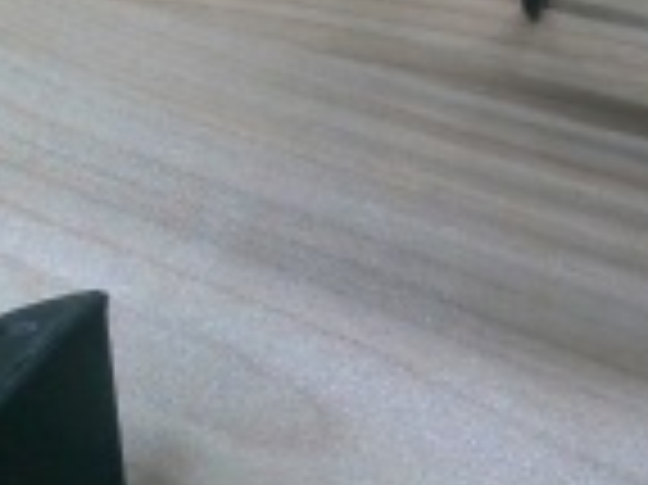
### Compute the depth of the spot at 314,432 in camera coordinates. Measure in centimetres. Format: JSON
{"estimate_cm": 10.5}

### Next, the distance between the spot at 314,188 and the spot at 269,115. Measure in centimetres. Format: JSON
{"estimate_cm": 1.3}

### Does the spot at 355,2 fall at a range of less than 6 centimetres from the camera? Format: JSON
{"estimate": false}

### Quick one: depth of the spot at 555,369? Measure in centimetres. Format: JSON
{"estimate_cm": 10.5}

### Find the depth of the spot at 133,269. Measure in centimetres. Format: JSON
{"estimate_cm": 11.8}

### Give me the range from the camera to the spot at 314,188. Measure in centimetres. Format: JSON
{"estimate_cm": 12.1}

